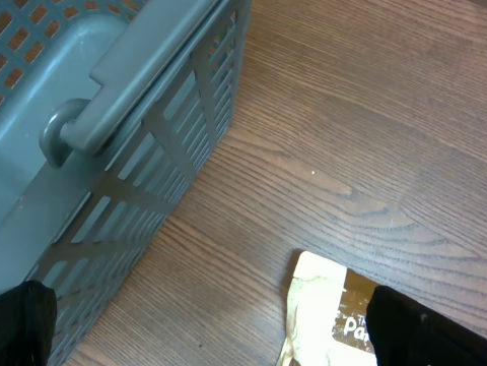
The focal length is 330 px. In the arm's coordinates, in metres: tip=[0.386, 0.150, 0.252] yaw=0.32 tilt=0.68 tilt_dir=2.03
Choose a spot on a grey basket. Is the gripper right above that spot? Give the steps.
Grey basket: at (19, 215)
Going straight down, the gripper lands at: (233, 268)
Offset right in the picture: about -0.067 m
Offset up in the picture: about 0.026 m
Picture right, in the arm's axes = (cos(yaw), sin(yaw)) = (cos(0.32), sin(0.32)) = (0.949, 0.315)
Picture up, in the arm's axes = (-sin(yaw), cos(yaw)) = (-0.315, 0.949)
Move = offset right * picture right + offset up * picture up = -0.067 * (0.949, 0.315) + 0.026 * (-0.315, 0.949) = (-0.072, 0.004) m
Goal = tip + move = (0.386, 0.150) + (-0.072, 0.004) = (0.314, 0.154) m
Distance to move = sqrt((-0.072)^2 + 0.004^2) = 0.072 m
Lined up (within 0.02 m)? 0.072 >= 0.02, so no
